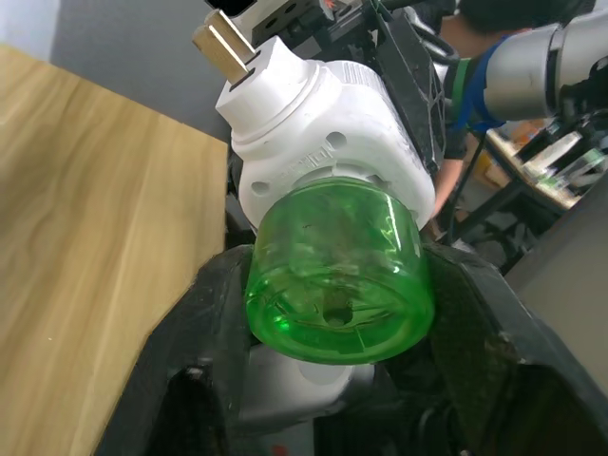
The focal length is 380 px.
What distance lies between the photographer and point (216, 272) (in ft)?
0.263

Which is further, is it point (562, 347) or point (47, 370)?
point (47, 370)

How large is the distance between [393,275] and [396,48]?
8.2 centimetres

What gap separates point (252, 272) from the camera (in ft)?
0.281

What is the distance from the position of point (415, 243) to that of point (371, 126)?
0.100ft

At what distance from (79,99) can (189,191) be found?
17.4 centimetres

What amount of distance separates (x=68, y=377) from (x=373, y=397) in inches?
11.33

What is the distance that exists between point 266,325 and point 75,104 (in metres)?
0.471

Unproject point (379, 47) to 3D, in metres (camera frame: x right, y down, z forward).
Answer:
(0.026, -0.060, 0.123)

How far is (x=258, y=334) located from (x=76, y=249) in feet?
1.016

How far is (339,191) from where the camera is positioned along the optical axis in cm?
8.6

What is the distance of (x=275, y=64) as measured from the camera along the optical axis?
9.0cm

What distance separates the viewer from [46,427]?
24.3 cm

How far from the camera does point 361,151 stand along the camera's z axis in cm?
9.5

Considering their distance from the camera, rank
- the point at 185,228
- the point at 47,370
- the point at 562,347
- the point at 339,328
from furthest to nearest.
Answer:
the point at 185,228, the point at 47,370, the point at 339,328, the point at 562,347

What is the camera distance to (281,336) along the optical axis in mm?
89

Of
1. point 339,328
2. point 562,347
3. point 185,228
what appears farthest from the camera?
point 185,228

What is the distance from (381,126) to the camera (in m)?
0.092

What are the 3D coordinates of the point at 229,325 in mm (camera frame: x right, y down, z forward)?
(-14, 18, 69)

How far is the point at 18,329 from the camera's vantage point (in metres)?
0.268

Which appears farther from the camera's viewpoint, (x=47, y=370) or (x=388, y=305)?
(x=47, y=370)

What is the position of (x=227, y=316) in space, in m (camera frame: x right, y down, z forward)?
(-0.014, 0.017, 0.069)

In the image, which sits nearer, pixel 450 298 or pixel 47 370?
pixel 450 298
